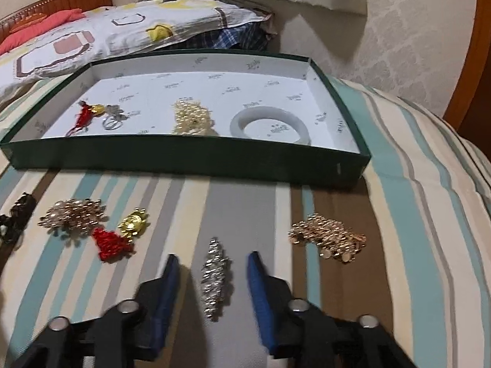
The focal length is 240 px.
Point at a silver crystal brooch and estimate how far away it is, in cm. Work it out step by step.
Position in the image: (216, 279)
Endpoints: (201, 277), (226, 281)
Size in pixels = √((226 - 201)² + (281 - 277)²) = 25 px
Actual size ≈ 1.3 cm
Depth = focal length × actual size / size in pixels = 240 × 1.3 / 25 = 12.5 cm
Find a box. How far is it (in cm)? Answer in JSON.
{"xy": [181, 159], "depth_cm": 15.8}
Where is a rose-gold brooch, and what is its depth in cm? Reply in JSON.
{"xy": [74, 216], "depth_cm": 13.9}
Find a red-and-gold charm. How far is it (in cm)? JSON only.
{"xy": [87, 113], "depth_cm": 22.6}
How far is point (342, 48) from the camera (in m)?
0.580
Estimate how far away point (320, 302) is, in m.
0.111
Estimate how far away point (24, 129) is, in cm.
19.6
